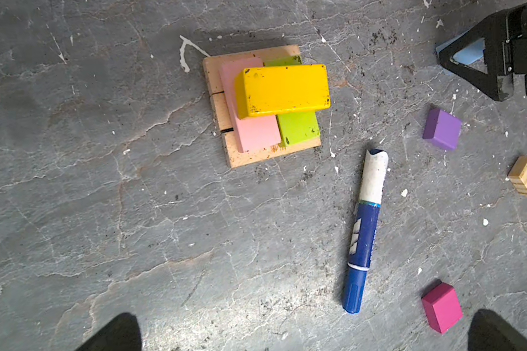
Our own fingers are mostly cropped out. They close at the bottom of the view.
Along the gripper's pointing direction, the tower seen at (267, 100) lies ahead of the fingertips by 0.139 metres.
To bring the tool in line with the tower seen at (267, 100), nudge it left.
